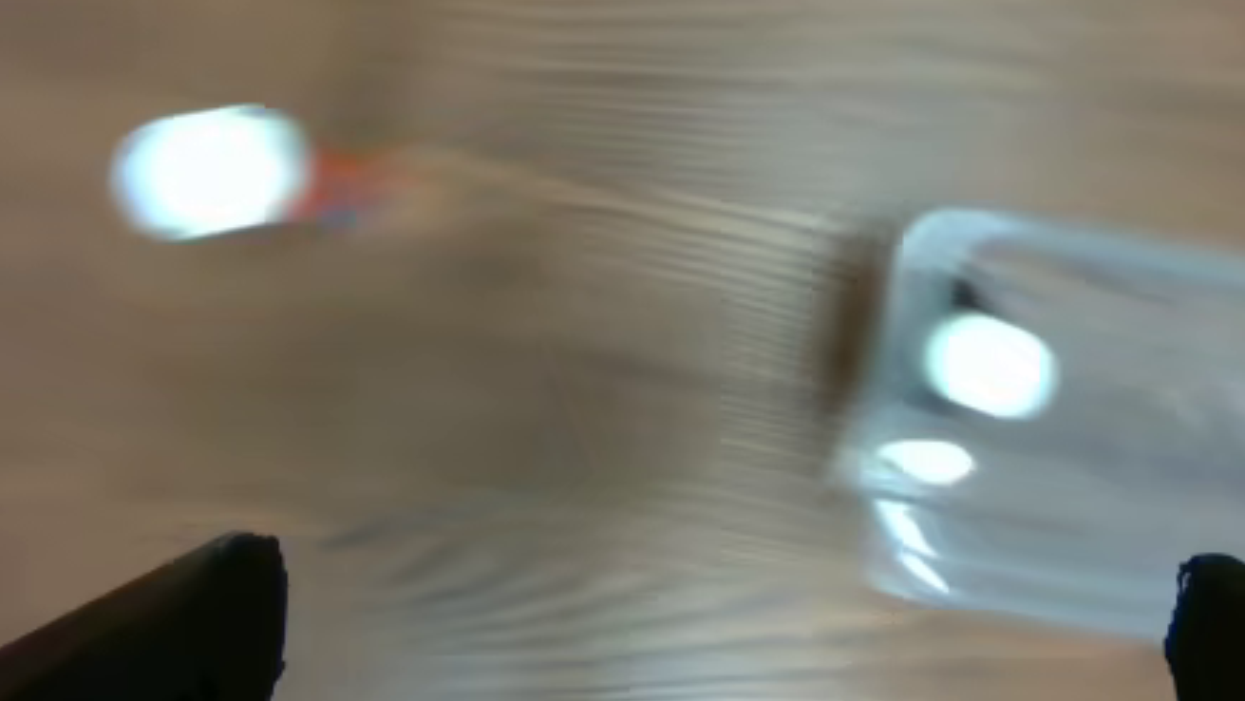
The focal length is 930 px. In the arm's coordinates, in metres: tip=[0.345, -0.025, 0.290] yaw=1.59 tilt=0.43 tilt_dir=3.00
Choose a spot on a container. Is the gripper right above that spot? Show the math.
Container: pixel (1141, 403)
Where the gripper would land: (673, 318)
Error right in the picture: about 0.208 m
Error up in the picture: about -0.037 m
Picture right, in the arm's axes = (cos(yaw), sin(yaw)) = (cos(1.59), sin(1.59)) = (-0.019, 1.000)
Picture up, in the arm's axes = (-sin(yaw), cos(yaw)) = (-1.000, -0.019)
Move = error right * picture right + error up * picture up = 0.208 * (-0.019, 1.000) + (-0.037) * (-1.000, -0.019) = (0.033, 0.209) m
Goal = tip + move = (0.345, -0.025) + (0.033, 0.209) = (0.378, 0.184) m
Distance to move = sqrt(0.033^2 + 0.209^2) = 0.212 m
Lined up (within 0.02 m)? 0.212 >= 0.02, so no
